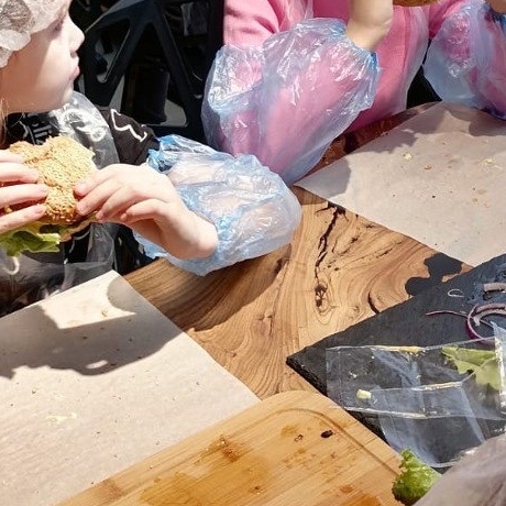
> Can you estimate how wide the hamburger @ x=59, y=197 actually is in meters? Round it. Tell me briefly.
The physical width of the hamburger @ x=59, y=197 comes out to 0.09m.
